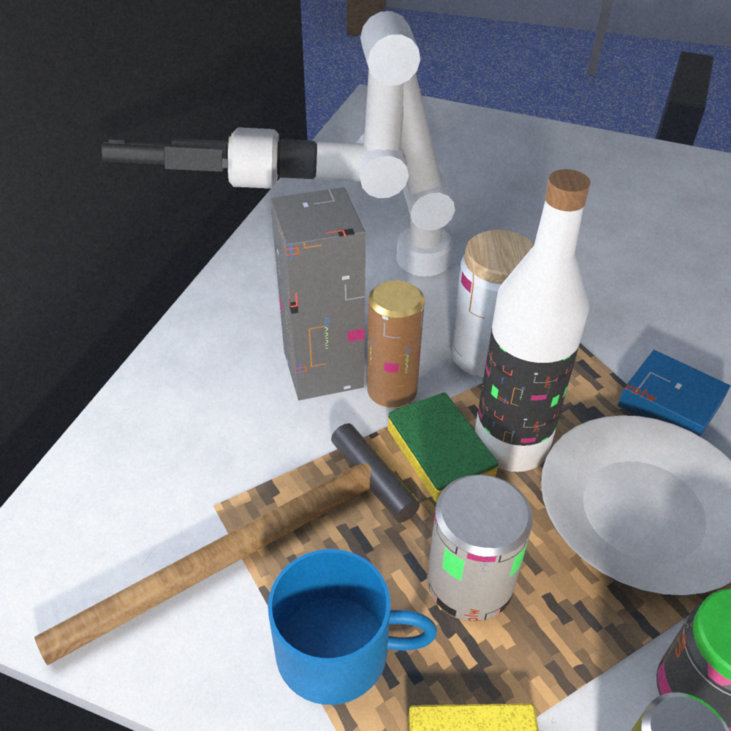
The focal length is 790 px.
Which lies at a shorter distance from the camera: the plate at (642,503) or the bottle at (536,334)?
the bottle
Where along the depth axis is the box at (673,393), counting from the camera (m)? Roughly is fine.
0.80 m
Looking at this photo, what's the depth of the hammer at (237,545) (m)? Roughly is fine.
0.68 m
What distance separates the point at (648,336) from the camera (m)? Roughly is fine.
0.90 m
